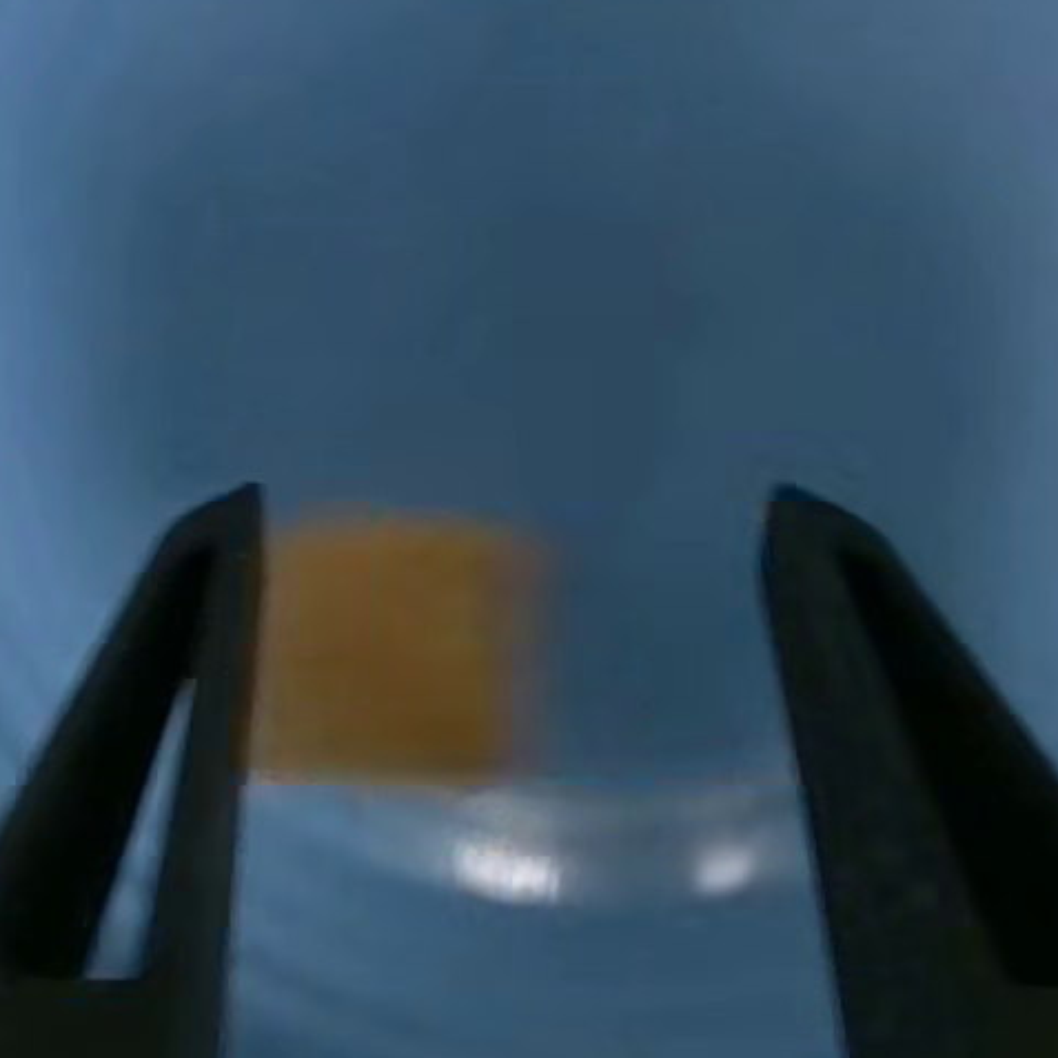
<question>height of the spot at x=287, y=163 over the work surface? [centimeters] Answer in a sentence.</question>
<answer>Relative to the work surface, the height of the spot at x=287, y=163 is 0.0 centimetres.</answer>
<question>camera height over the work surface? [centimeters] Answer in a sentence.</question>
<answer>The camera is 17.0 centimetres above the work surface.</answer>
